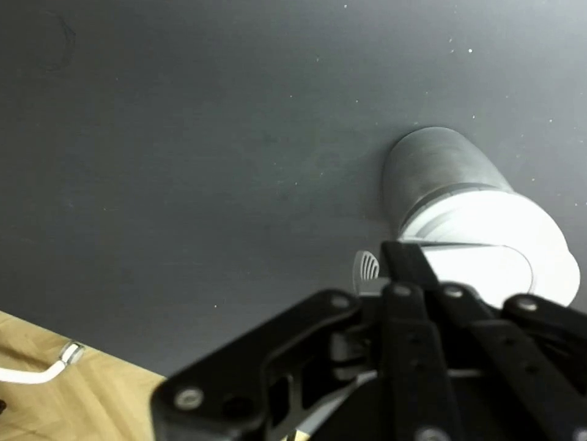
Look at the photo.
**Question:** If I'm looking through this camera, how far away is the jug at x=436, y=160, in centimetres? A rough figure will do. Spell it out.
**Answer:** thirty-three centimetres

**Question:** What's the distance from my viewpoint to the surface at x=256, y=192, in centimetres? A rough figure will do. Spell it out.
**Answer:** forty-nine centimetres

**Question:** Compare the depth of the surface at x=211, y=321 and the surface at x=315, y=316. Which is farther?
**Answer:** the surface at x=211, y=321

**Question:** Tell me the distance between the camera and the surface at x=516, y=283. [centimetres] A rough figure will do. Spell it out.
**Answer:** twenty-three centimetres

